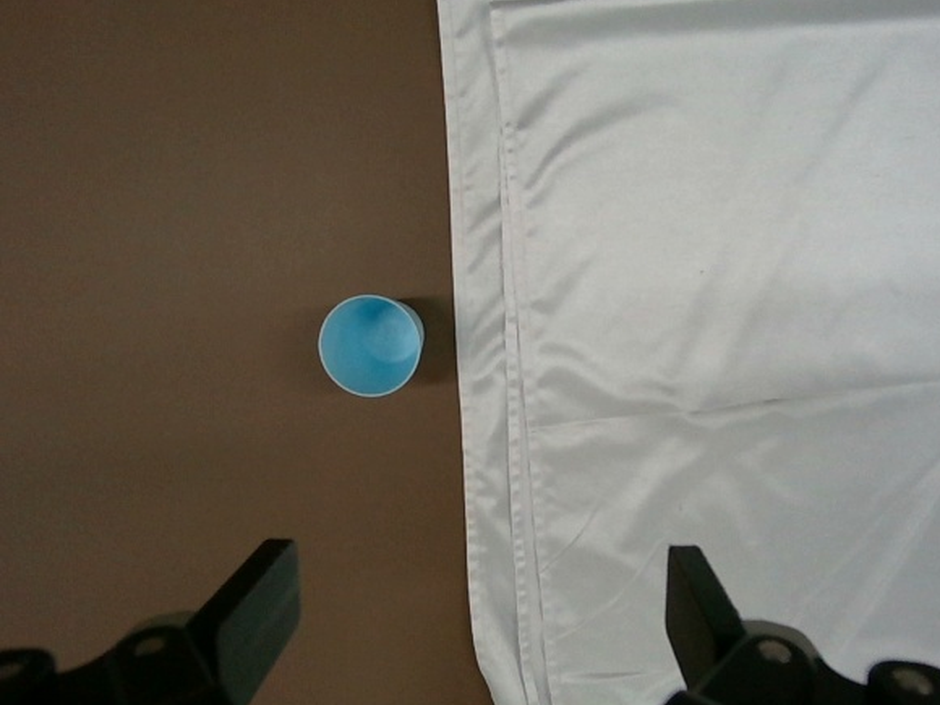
What's the camera's distance to the blue cup @ (373,336)? [inches] No need to be exact. Answer in a sentence.
The depth is 22 inches.
Is the blue cup @ (373,336) leftward or rightward of the gripper? Tell me briefly.
From what I can see, left.
Up-down offset from the TCP line to the blue cup @ (373,336), per the wrist camera? [inches] No need to be exact. Answer in a sentence.
That's 1 inch up, gripper frame.
